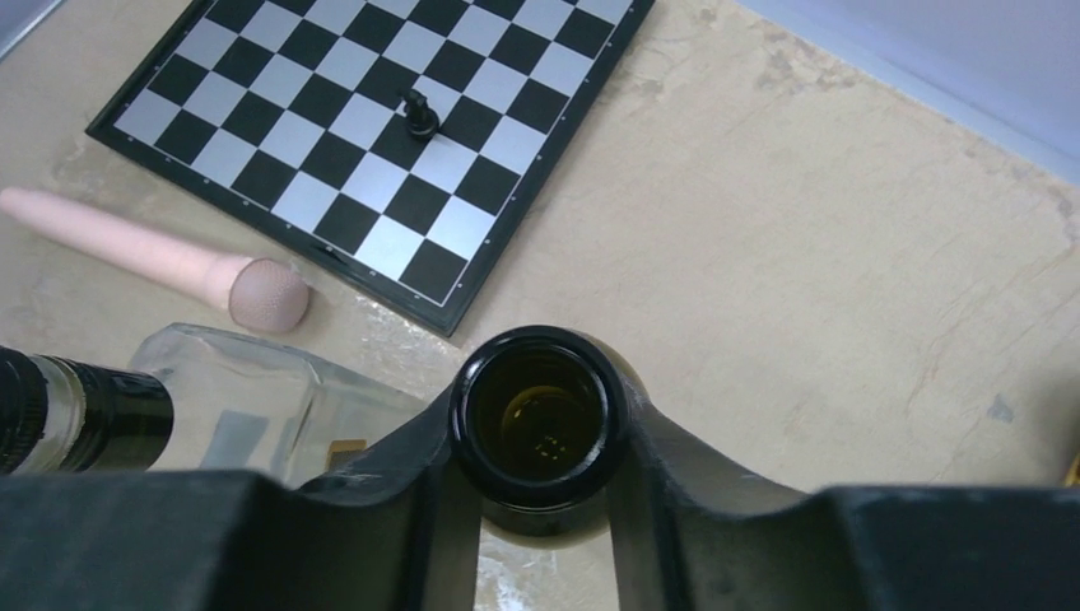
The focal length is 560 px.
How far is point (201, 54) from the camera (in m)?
0.415
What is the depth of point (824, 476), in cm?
35.4
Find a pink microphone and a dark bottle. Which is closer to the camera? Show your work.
Pink microphone: at (241, 285), depth ≈ 34.3 cm
Dark bottle: at (557, 365), depth ≈ 10.9 cm
Comparison: 10.9 < 34.3
Closer to the camera: dark bottle
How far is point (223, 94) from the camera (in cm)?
40.6
